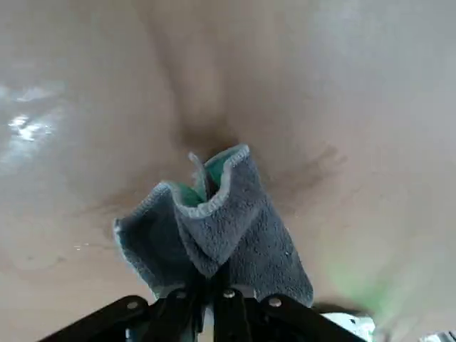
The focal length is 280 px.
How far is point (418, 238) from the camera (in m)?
0.302
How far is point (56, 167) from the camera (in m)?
0.177
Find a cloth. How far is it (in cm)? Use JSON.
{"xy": [179, 228], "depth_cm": 13.1}
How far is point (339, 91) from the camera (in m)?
0.180
